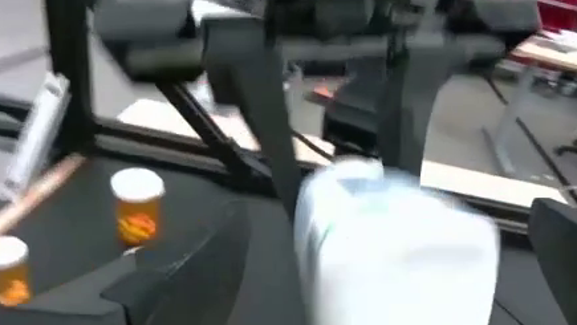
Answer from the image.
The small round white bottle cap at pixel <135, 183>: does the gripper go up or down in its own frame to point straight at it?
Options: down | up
down

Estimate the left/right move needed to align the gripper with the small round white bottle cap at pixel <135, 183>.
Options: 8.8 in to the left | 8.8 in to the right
8.8 in to the left

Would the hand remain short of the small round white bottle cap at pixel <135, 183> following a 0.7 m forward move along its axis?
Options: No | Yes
No

